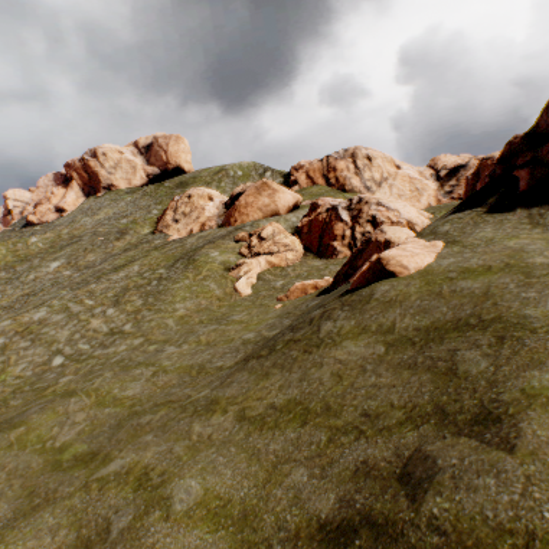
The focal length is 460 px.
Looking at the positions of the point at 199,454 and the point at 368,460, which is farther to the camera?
the point at 199,454

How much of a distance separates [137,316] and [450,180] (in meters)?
55.4

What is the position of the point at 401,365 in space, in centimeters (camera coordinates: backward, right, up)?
(-1248, 333, -236)

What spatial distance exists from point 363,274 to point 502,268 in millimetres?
5087

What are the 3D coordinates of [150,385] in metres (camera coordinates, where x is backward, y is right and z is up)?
(-19.73, -5.29, -4.65)

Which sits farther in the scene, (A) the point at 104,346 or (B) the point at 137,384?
(A) the point at 104,346

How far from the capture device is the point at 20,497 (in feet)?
43.5

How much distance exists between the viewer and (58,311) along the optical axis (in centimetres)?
3630

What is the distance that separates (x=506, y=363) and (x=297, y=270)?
28.3 meters

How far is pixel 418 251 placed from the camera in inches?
720

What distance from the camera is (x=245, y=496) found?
1039cm

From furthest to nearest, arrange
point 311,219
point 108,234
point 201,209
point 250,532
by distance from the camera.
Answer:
point 108,234, point 201,209, point 311,219, point 250,532

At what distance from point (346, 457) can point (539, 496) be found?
414 cm

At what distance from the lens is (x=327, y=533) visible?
8.32 metres

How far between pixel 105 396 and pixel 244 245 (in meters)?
23.2

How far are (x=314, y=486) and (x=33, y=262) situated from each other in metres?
60.8

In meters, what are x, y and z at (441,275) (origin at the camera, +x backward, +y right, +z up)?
(-15.94, 5.67, 0.00)

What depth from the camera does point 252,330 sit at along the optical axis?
2417 centimetres

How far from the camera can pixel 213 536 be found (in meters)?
9.55

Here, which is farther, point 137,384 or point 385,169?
point 385,169

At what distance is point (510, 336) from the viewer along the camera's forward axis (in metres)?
11.2

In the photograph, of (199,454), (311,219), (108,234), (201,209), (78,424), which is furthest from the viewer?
(108,234)

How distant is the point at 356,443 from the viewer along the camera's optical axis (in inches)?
414
